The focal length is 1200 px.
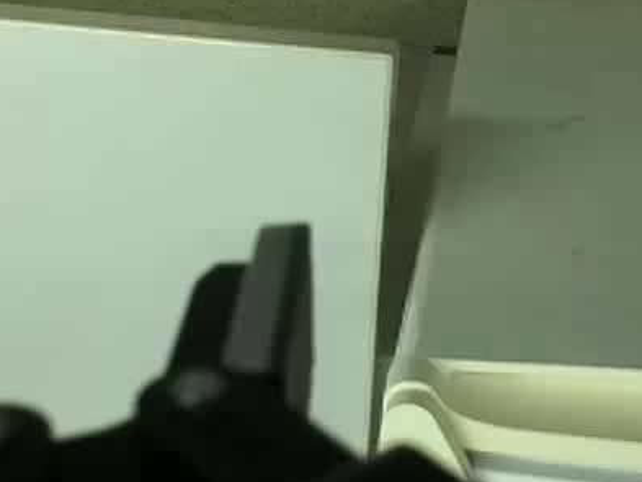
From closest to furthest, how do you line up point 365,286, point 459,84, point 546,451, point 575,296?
point 546,451 → point 575,296 → point 365,286 → point 459,84

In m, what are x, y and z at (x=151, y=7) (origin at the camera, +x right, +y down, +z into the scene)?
(-0.206, -0.286, 1.465)

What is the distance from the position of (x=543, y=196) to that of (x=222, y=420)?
26.03 inches

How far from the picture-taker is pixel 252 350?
0.419 ft

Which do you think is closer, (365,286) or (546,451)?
(546,451)

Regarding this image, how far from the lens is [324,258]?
0.708 meters

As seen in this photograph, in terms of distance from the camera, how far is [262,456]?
109 millimetres

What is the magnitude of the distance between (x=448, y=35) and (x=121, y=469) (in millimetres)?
1333

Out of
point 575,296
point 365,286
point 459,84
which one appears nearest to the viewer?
point 575,296

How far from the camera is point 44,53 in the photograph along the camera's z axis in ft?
2.243

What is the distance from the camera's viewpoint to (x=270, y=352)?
0.128 m

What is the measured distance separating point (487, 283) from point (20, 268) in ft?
0.949

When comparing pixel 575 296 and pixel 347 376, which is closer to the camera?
pixel 575 296

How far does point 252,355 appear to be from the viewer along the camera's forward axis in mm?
127

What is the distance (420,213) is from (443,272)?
0.153 meters

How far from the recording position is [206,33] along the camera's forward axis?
673 mm

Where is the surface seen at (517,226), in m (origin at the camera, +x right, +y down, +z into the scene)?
(0.118, -0.009, 0.715)

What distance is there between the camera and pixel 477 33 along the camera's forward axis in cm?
111.8

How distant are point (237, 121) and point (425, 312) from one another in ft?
0.512

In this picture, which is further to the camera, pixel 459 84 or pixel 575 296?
pixel 459 84

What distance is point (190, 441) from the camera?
0.112 m

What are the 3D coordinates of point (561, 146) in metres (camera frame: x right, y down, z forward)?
(0.172, -0.067, 0.842)
